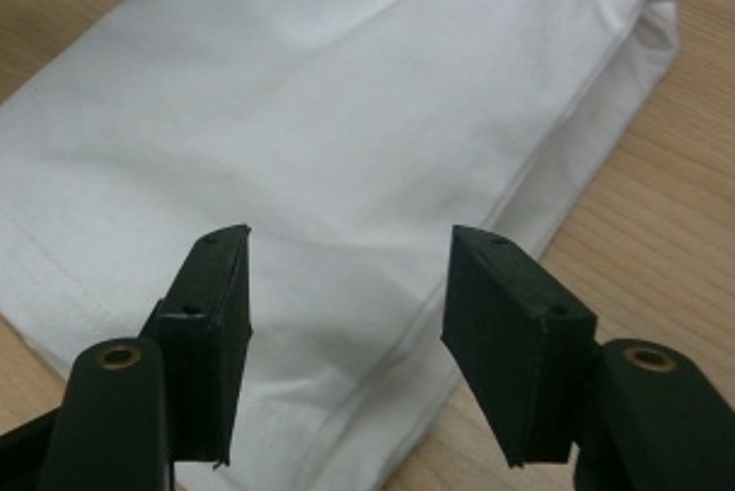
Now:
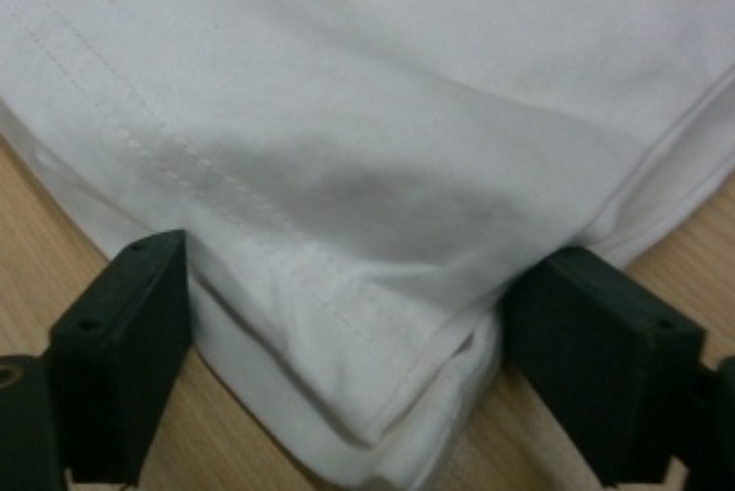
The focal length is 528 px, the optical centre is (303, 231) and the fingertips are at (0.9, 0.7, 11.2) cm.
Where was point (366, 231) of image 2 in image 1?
[259, 364]
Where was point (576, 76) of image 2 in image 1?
[397, 211]
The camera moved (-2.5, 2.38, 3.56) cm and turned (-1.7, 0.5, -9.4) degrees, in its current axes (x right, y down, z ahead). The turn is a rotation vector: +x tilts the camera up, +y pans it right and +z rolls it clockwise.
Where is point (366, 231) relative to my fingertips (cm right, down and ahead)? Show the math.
Match in image 1: (259, 364)
Lens distortion: small
Corrected for the turn = (259, 364) rotated by (1.7, -0.5, 9.4) degrees = (235, 338)
Shift in x = 235 − 366 = -131 px
Pixels from centre = 235 − 303 = -68 px
Depth = (focal length × move right − pixels from centre × move ahead) ÷ shift = (528 × (-2.5) − (-68) × 3.56) ÷ (-131) = (-1320 − (-242.08)) ÷ (-131) = -1077.92 ÷ (-131) = 8.2 cm
Right of the camera = (x − centre x) × depth ÷ focal length = (366 − 303) × 8.2 ÷ 528 = 1.0 cm
Down from the camera = (y − centre y) × depth ÷ focal length = (231 − 231) × 8.2 ÷ 528 = 0.0 cm
From the fingertips = (right, down, depth) − fingertips = (1.0, 0.0, 8.2) − (0.9, 0.7, 11.2) = (0.1, -0.7, -3.0) cm
Between the fingers? maybe
